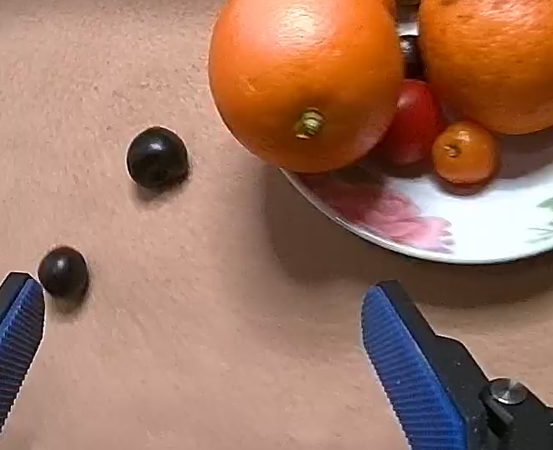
Ranking point (126,93) and point (423,348) by depth, the farther comes out as point (126,93).
The z-distance from the camera to point (206,300) is 20.9 cm.
From the camera's viewpoint, the farther of point (505,128) and point (262,373) is point (262,373).
Point (81,318) has a depth from the camera of 22.0 cm.
